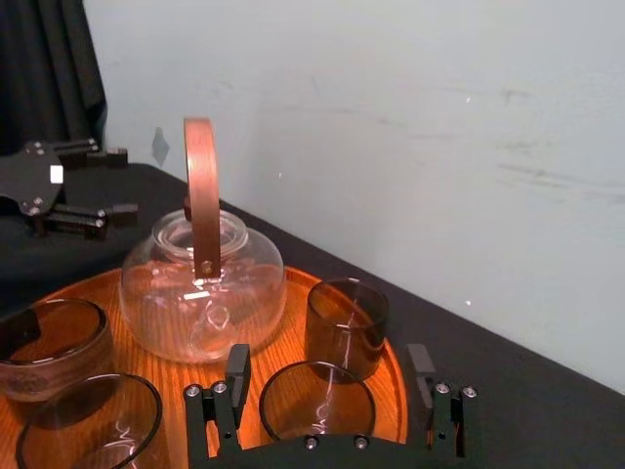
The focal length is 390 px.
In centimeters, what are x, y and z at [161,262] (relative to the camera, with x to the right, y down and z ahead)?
(-11.9, 1.7, 29.8)

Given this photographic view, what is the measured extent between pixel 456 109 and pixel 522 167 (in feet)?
0.264

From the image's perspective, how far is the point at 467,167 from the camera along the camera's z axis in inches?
14.42

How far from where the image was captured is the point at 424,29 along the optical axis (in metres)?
0.359

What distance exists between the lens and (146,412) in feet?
0.732

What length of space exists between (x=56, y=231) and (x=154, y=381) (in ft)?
0.452

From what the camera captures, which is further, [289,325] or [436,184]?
[436,184]

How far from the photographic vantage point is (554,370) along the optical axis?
338mm

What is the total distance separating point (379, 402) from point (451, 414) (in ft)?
0.513

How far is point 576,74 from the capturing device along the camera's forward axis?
0.954ft

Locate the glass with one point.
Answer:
[317, 401]

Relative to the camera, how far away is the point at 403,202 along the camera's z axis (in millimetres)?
424

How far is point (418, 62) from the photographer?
0.371 meters

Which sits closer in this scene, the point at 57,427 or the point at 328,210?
the point at 57,427

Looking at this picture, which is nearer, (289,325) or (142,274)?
(142,274)

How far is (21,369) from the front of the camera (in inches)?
8.79

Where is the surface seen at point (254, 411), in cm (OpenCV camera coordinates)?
(-4.3, 12.4, 27.6)

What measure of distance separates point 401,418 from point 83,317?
0.245 meters
